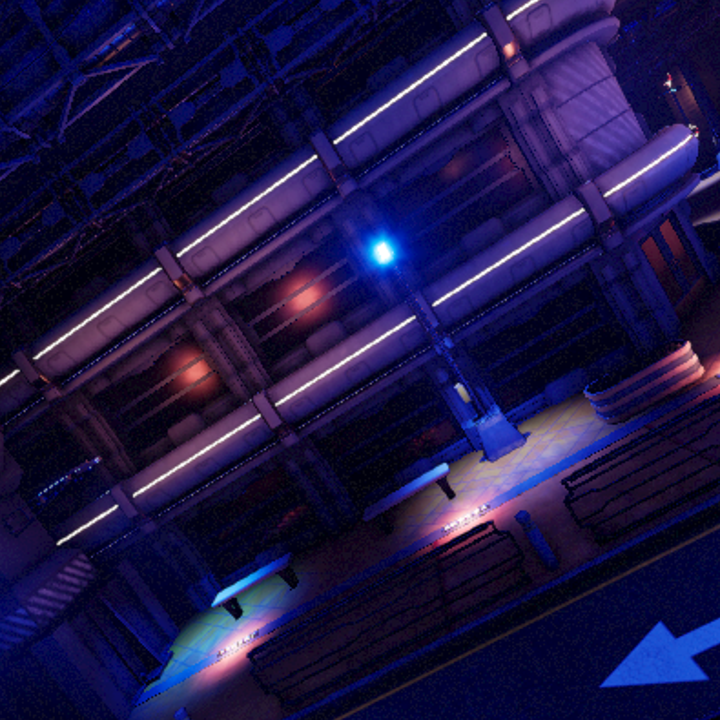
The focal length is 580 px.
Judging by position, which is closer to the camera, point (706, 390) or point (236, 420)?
point (706, 390)

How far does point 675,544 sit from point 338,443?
1012 centimetres

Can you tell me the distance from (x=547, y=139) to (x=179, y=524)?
1488cm

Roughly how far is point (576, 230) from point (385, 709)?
11796 mm

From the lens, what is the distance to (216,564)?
694 inches

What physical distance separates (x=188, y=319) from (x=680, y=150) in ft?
44.4

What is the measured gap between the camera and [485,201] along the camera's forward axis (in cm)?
1629

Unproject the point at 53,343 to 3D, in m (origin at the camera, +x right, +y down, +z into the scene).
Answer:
(-8.50, -0.39, 15.92)

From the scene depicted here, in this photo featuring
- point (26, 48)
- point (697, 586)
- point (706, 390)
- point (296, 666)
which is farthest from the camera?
point (706, 390)

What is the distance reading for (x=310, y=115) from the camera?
51.3 feet

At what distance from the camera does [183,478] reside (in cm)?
1616

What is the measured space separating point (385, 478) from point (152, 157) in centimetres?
1042

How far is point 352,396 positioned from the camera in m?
16.1

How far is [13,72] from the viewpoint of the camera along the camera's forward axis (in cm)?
846

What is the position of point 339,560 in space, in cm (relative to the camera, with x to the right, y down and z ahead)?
(-54, 528, 1476)

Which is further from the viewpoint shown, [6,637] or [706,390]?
[6,637]

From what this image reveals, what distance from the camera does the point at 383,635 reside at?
10209 millimetres

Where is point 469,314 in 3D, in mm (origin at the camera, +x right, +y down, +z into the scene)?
(2856, -1115, 15727)

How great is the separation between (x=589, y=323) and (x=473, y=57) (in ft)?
24.2

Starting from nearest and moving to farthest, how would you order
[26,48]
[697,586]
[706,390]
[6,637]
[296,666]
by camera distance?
[697,586] → [26,48] → [296,666] → [706,390] → [6,637]

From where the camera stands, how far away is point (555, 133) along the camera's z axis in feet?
51.2

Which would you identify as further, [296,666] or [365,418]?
[365,418]

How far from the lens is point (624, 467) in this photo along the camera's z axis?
11051 mm
